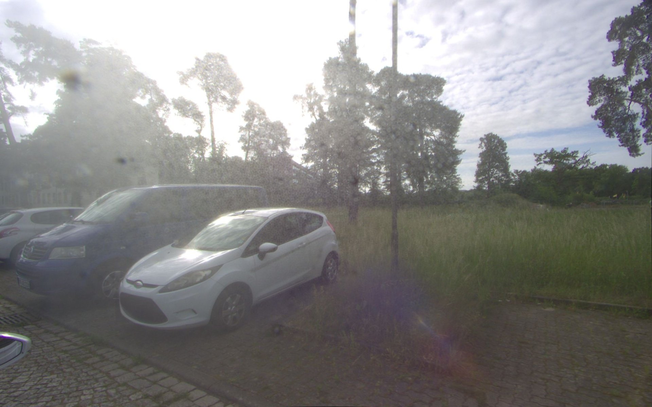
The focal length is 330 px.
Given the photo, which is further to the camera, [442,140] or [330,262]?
[442,140]

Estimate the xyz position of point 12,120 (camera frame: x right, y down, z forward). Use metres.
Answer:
(-33.51, -9.12, 35.58)

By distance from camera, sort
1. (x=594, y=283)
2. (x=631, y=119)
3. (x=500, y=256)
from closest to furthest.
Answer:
(x=594, y=283)
(x=500, y=256)
(x=631, y=119)

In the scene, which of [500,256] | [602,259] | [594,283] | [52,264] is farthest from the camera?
[500,256]

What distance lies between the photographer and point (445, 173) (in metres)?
45.9

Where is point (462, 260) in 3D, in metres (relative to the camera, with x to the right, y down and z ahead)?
(2.02, 0.72, 4.94)

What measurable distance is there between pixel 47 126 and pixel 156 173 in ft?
191

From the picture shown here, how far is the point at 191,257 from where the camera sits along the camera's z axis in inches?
168

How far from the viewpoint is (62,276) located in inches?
189

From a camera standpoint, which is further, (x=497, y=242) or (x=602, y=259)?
(x=497, y=242)

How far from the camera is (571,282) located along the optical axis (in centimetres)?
563

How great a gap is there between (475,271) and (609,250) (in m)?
3.53

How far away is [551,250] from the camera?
6636mm

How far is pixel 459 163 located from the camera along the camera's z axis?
46.2m

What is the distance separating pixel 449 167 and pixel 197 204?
4252cm

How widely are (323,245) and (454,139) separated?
44.6 meters

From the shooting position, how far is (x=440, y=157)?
45.0 metres

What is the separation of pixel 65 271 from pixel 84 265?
233 mm

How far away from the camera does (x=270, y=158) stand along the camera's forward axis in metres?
62.5

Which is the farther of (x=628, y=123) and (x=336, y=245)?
(x=628, y=123)

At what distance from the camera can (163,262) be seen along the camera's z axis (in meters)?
4.25

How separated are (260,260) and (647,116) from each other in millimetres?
46379

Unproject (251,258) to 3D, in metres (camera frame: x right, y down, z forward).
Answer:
(-1.01, 0.64, 4.52)
